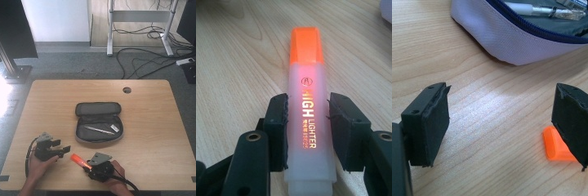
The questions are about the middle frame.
1. Is pixel (x=256, y=89) more in the foreground than the orange highlighter located at (x=308, y=102)? Answer yes or no.
No.
2. Tell me: pixel (x=390, y=24) or pixel (x=290, y=164), which is nearer the camera?
Pixel (x=290, y=164).
3. Is pixel (x=283, y=81) less than 6 centimeters away from where the picture was taken? Answer yes or no.
No.
4. Where along the depth axis is pixel (x=326, y=125), counting from the camera? No need to be exact.
9 centimeters.
5. Distance from camera to pixel (x=255, y=78): does it exceed 26 centimeters? Answer yes or no.
No.
6. What's the camera's distance to pixel (x=254, y=29)? No need to be exact.
16 centimeters.
